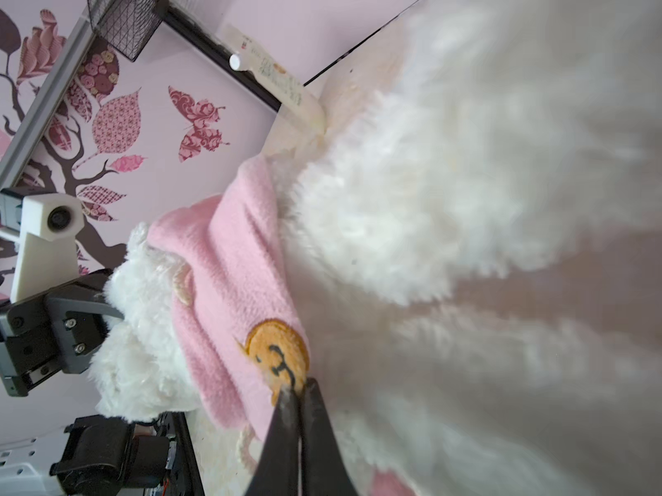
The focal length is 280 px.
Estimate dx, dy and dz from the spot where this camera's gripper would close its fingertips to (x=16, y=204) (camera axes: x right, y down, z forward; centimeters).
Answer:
(-22.9, -7.7, 9.0)

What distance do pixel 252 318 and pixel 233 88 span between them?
32.03 inches

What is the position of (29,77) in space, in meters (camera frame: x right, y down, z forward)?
(-0.621, -0.331, 0.491)

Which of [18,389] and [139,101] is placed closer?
[18,389]

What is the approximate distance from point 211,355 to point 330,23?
62.1cm

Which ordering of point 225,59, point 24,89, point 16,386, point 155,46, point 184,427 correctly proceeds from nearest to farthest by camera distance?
point 16,386 < point 184,427 < point 24,89 < point 155,46 < point 225,59

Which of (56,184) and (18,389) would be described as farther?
(56,184)

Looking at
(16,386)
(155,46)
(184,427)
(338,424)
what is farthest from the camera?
(155,46)

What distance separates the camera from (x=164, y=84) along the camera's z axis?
640 mm

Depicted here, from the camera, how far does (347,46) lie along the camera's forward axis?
569mm

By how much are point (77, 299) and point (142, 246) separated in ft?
0.297

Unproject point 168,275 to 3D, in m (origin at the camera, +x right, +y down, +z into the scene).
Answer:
(-0.093, 0.015, 0.150)

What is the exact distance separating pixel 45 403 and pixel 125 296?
70.8cm

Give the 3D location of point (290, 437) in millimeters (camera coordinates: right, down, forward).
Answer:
(-10, 43, 69)

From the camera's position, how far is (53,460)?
0.337 meters

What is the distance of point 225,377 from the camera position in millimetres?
132

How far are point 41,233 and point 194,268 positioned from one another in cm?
17.1

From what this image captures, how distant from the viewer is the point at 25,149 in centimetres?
48.5

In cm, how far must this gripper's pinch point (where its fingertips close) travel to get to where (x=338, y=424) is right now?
5.6

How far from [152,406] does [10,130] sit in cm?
70.1

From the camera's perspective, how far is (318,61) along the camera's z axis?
632 mm

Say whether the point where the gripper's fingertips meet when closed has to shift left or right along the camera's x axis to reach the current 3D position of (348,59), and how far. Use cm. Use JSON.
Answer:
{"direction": "right", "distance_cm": 4.4}

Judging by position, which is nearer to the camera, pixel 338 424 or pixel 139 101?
pixel 338 424

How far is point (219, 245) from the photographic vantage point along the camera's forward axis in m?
0.126

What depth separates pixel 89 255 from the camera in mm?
586

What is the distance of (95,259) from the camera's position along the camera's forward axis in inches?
23.39

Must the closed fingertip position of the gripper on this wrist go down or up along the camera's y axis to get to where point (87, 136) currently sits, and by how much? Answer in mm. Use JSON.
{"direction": "up", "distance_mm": 282}
